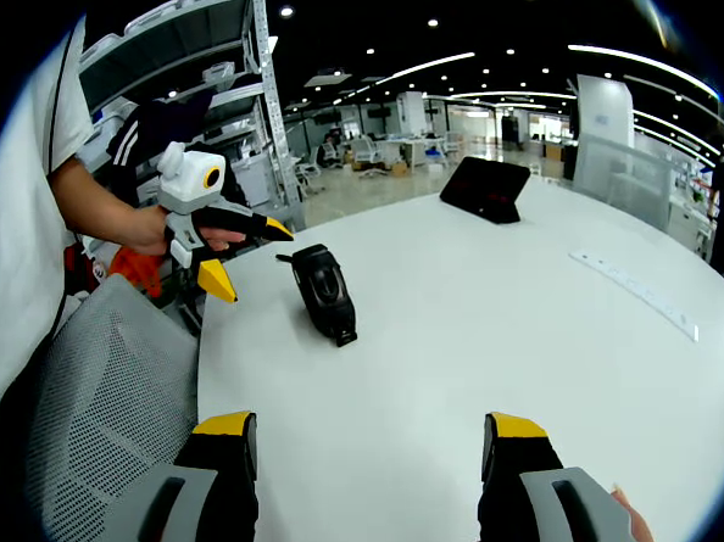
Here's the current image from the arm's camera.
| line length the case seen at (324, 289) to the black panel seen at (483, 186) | 47 cm. |
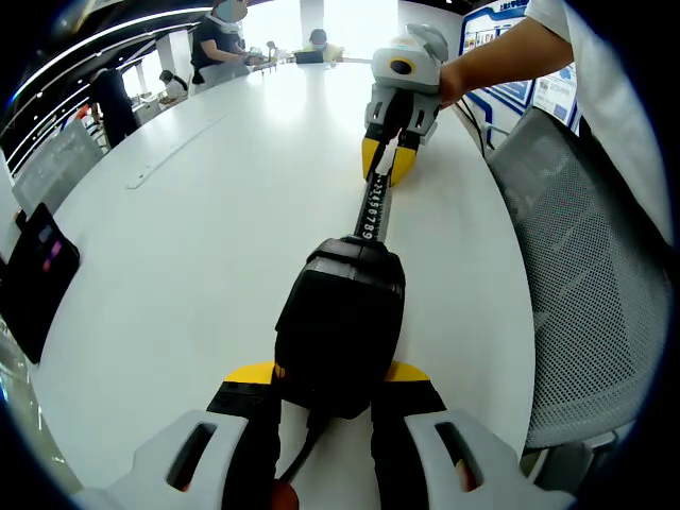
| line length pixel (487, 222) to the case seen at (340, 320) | 24 cm. |
